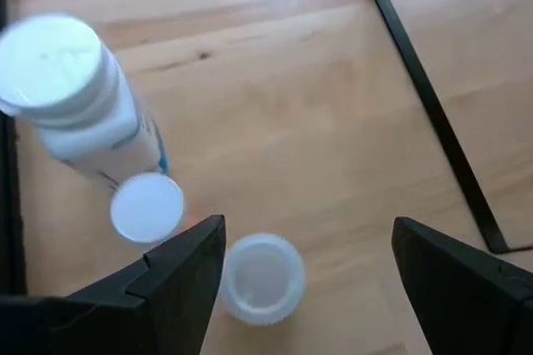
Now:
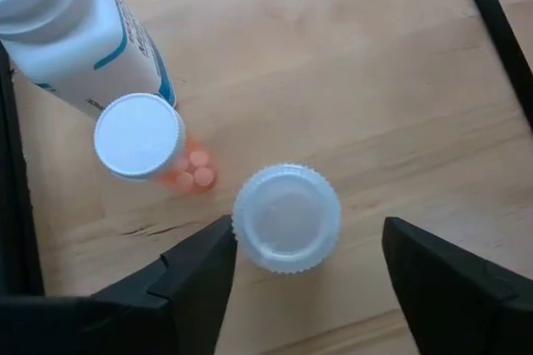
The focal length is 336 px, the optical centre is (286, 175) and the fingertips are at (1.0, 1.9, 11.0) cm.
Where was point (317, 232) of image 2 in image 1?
[285, 290]
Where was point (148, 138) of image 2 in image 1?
[157, 210]
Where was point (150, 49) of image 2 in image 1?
[153, 128]
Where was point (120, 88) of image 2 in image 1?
[130, 163]
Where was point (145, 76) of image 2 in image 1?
[149, 152]
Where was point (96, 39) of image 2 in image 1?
[116, 127]
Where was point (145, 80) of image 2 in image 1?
[149, 155]
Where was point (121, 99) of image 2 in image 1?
[136, 178]
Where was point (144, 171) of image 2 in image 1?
[151, 239]
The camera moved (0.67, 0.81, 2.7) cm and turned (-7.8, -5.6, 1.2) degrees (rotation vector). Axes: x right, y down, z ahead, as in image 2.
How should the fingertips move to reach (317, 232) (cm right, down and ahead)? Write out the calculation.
Same point in image 1: (285, 290)
Lens distortion: small
With the camera's turn undone = (285, 290) rotated by (7.8, 5.6, -1.2) degrees = (319, 241)
Disparity in y = 241 - 232 = 9 px, too small to triangulate
Estimated depth ≈ 10.8 cm
Right of the camera = (x - centre x) * depth / focal length = (317 - 286) * 10.8 / 336 = 1.0 cm
Down from the camera = (y - centre y) * depth / focal length = (232 - 175) * 10.8 / 336 = 1.8 cm
Offset = (right, down, depth) - fingertips = (1.0, 1.8, 10.8) - (1.0, 1.9, 11.0) = (0.0, -0.1, -0.2) cm
Would closing now pinch that exact spot? yes
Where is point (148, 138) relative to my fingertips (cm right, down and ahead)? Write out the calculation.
Same point in image 1: (157, 210)
Lens distortion: small
With the camera's turn undone = (157, 210) rotated by (7.8, 5.6, -1.2) degrees = (194, 166)
Disparity in x = 194 - 148 = 46 px
Pixels from centre = 194 - 286 = -92 px
Depth = (focal length * move right - pixels from centre * move ahead) / disparity = (336 * 0.67 - (-92) * 2.7) / 46 = (225.12 - (-248.4)) / 46 = 473.52 / 46 = 10.3 cm
Right of the camera = (x - centre x) * depth / focal length = (148 - 286) * 10.3 / 336 = -4.2 cm
Down from the camera = (y - centre y) * depth / focal length = (138 - 175) * 10.3 / 336 = -1.1 cm
Offset = (right, down, depth) - fingertips = (-4.2, -1.1, 10.3) - (1.0, 1.9, 11.0) = (-5.2, -3.0, -0.7) cm
Would closing now pinch that exact spot? no
